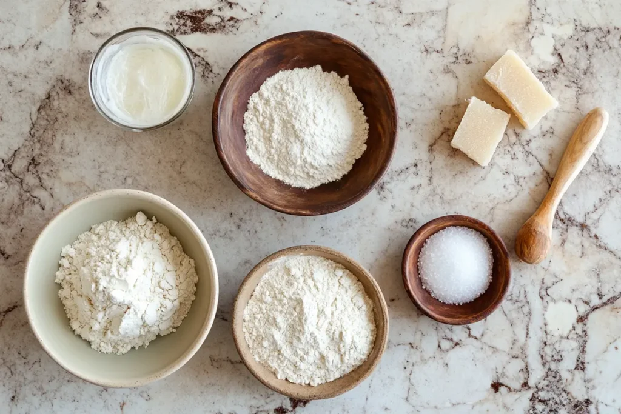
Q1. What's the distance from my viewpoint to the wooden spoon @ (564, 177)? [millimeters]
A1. 660mm.

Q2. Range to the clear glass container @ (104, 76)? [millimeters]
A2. 636mm.

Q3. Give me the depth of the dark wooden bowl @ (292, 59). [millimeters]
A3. 643mm.

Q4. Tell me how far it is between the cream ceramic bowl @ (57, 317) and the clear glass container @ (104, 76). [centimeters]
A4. 19.2cm.

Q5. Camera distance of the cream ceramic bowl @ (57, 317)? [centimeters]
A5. 61.1cm.

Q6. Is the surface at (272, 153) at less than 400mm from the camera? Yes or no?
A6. No.

